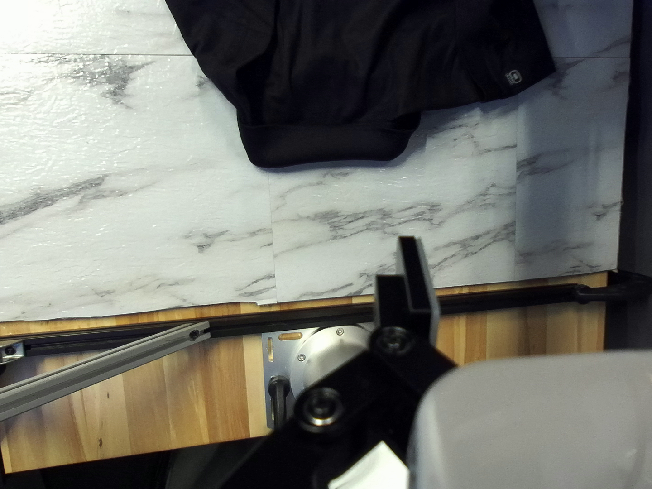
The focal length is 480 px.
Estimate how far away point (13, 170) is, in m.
0.480
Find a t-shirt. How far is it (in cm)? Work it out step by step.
Position in the image: (348, 81)
Opposite edges: (214, 83), (533, 83)
Apparent span = 533 - 214 = 319 px
Actual span: about 36.1 cm
Distance from the camera = focal length * actual span / apparent span = 480 * 36.1 / 319 = 54.3 cm
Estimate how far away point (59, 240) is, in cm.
49.9
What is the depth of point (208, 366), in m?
0.558
